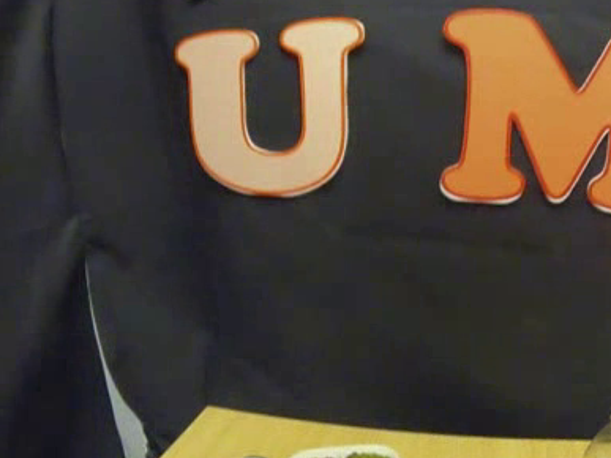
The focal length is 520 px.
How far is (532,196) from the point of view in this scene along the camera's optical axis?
63.0 cm

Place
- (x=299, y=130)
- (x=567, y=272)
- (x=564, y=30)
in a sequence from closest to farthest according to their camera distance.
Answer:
(x=564, y=30)
(x=567, y=272)
(x=299, y=130)

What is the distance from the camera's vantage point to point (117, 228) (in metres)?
0.983

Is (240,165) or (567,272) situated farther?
(240,165)

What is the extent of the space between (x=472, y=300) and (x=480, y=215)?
0.145 metres

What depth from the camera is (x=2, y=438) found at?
76.0cm

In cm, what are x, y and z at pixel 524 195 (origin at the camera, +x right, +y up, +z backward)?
(29.4, 5.7, -63.3)

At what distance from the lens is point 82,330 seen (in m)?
1.002

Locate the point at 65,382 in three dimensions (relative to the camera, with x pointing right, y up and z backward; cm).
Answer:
(-51.8, -35.7, -94.1)

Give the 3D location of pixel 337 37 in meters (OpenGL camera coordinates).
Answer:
(0.041, 0.318, -0.686)

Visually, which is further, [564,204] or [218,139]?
[218,139]

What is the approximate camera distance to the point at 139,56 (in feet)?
2.866

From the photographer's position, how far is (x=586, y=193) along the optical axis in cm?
60.0

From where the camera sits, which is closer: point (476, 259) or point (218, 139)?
point (476, 259)

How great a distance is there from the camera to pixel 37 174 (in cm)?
88.2

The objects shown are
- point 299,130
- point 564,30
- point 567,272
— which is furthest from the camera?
point 299,130

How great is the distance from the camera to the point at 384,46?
0.666 metres

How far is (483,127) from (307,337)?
476mm

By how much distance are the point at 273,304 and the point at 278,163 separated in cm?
26.5

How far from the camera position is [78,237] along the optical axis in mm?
994

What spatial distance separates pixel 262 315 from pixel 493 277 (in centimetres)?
39.4

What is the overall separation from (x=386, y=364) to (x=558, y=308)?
0.296 metres

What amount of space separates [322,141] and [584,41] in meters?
0.409
